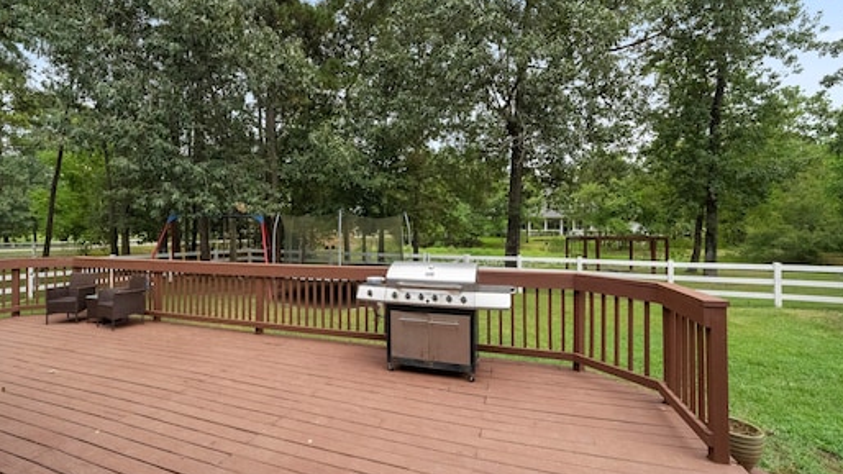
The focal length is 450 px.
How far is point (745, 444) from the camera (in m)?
2.354
